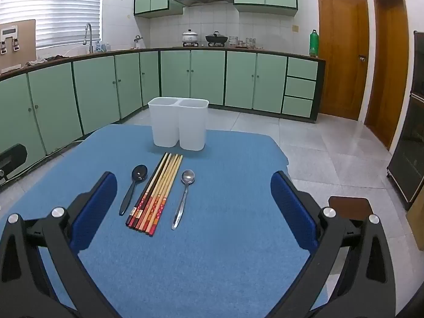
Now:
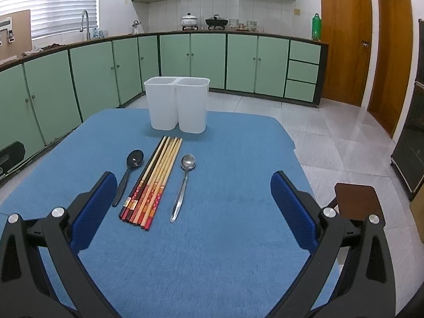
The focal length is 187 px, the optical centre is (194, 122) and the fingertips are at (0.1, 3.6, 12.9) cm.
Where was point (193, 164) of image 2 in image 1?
[192, 179]
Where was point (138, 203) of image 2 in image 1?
[143, 212]
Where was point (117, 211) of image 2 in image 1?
[124, 219]
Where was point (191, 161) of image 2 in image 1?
[190, 176]
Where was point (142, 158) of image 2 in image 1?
[146, 172]
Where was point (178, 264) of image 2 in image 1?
[178, 266]
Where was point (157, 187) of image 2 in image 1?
[160, 199]
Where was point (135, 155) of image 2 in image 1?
[140, 170]
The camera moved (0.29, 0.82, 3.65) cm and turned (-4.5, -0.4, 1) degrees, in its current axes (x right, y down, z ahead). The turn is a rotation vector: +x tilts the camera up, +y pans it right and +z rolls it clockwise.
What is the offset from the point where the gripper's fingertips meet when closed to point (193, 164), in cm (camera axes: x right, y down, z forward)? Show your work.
In image 1: (192, 179)
Lens distortion: small
Without the rotation = (192, 179) rotated by (4.5, 0.4, -1) degrees = (194, 163)
Disparity in x = 194 - 193 = 1 px, too small to triangulate
Depth ≈ 33.7 cm
Right of the camera ≈ -0.2 cm
Down from the camera ≈ 7.8 cm
From the fingertips = (right, down, depth) - fingertips = (-0.2, 7.8, 33.7) - (0.1, 3.6, 12.9) = (-0.3, 4.2, 20.8) cm
Is that point where the fingertips would close? no
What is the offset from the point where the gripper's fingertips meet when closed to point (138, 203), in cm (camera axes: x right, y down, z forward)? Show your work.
In image 1: (143, 212)
Lens distortion: too large to triangulate
Depth ≈ 25.7 cm
Right of the camera ≈ -8.5 cm
Down from the camera ≈ 12.4 cm
From the fingertips = (right, down, depth) - fingertips = (-8.5, 12.4, 25.7) - (0.1, 3.6, 12.9) = (-8.6, 8.8, 12.8) cm
Is that point where the fingertips would close? no
